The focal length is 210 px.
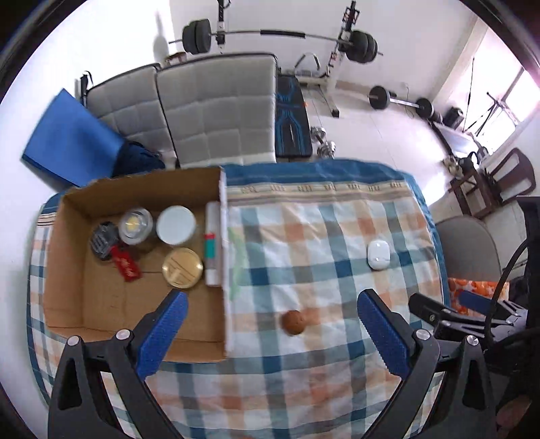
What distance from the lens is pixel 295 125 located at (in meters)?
1.274

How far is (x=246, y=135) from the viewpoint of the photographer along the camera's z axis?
0.709 m

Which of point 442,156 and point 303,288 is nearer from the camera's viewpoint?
point 303,288

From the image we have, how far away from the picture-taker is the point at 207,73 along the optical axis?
47.5 cm

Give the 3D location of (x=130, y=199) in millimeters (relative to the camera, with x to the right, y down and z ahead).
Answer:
(-249, -53, 301)

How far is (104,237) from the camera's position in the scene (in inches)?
11.39

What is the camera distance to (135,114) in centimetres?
60.2

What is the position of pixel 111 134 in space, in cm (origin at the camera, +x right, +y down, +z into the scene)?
(-65.5, -39.1, 59.5)

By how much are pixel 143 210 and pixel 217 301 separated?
7.60 inches

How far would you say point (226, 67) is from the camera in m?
0.469

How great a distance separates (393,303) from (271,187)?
0.317m

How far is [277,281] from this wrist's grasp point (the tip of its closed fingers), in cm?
20.2

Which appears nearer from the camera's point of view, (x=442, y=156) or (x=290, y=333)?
(x=290, y=333)

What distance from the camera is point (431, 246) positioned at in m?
0.337

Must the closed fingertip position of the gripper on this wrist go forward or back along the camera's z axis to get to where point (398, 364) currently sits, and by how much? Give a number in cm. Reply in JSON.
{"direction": "back", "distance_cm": 7.1}

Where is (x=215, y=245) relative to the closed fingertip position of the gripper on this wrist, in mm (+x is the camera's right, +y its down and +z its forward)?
(-84, -10, 178)

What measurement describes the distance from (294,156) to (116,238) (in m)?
1.114

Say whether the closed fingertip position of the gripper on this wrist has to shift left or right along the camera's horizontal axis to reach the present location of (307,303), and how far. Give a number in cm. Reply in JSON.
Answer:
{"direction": "right", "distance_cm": 5.9}

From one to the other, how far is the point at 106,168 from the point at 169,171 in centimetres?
62.5

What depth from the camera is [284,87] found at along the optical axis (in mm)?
1386

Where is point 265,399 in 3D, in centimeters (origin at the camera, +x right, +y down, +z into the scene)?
(-0.9, 27.2, 24.9)

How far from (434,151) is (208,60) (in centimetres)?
227.7

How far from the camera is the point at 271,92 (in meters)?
0.563

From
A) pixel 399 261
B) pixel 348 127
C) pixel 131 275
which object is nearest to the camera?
pixel 131 275

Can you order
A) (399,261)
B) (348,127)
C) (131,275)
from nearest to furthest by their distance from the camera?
(131,275)
(399,261)
(348,127)

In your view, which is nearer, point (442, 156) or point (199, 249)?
point (199, 249)

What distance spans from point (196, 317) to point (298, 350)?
0.552ft
